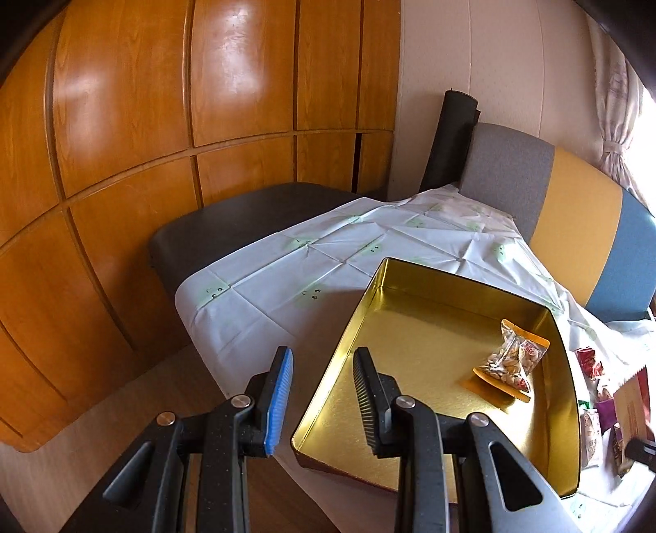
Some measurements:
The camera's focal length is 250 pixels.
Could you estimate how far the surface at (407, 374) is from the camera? 24.9 cm
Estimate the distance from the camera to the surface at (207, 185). 64.7 cm
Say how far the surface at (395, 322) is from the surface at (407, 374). 8.0 cm
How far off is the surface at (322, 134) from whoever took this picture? 88.1 cm
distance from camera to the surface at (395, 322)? 31.1 cm
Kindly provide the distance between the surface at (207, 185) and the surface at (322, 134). 51.5 cm
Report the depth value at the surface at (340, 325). 30.9 cm
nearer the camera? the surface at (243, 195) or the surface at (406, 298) the surface at (406, 298)
